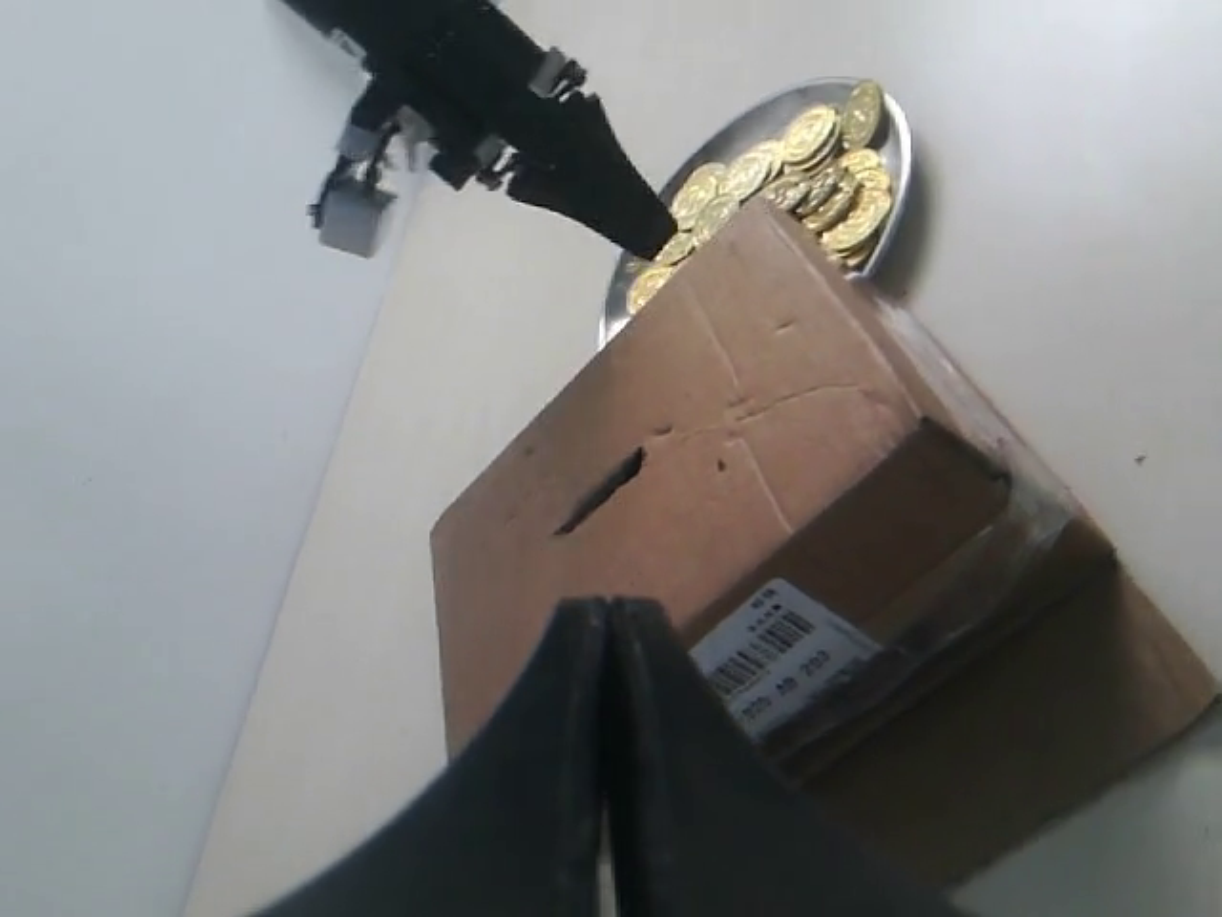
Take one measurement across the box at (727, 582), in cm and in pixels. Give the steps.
True size ~ 21.1 cm
Endpoints: (544, 408), (1004, 847)
Size in the image = sqrt((1004 - 544)**2 + (847 - 408)**2) = 636 px
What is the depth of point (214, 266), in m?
0.784
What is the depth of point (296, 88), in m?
0.890
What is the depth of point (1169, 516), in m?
0.286
